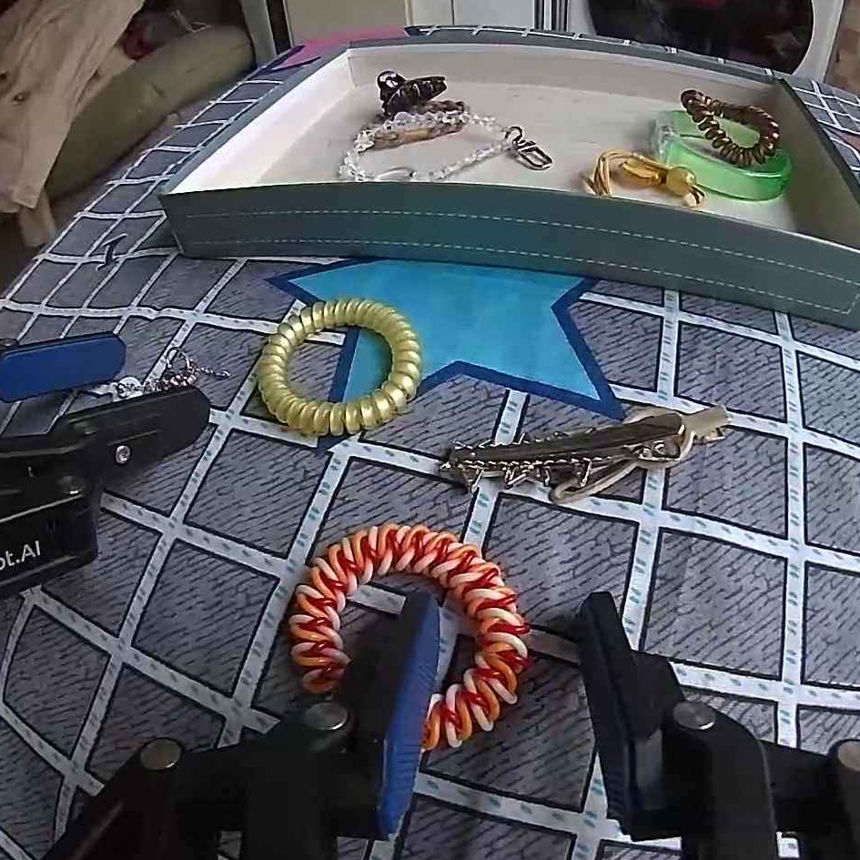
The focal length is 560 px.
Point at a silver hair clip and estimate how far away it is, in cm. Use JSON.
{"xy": [594, 447], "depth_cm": 14.2}
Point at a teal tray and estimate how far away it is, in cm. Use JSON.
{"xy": [521, 237], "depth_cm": 17.9}
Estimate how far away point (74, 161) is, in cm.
66.6
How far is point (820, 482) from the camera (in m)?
0.15
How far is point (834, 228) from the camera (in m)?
0.20
